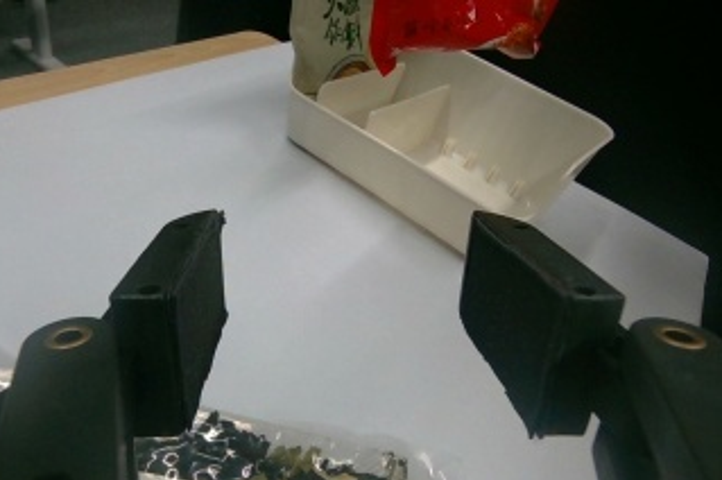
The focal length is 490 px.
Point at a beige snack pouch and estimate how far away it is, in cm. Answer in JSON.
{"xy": [329, 28], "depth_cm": 37.8}
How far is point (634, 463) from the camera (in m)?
0.068
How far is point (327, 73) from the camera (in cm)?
40.4
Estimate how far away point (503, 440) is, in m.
0.267
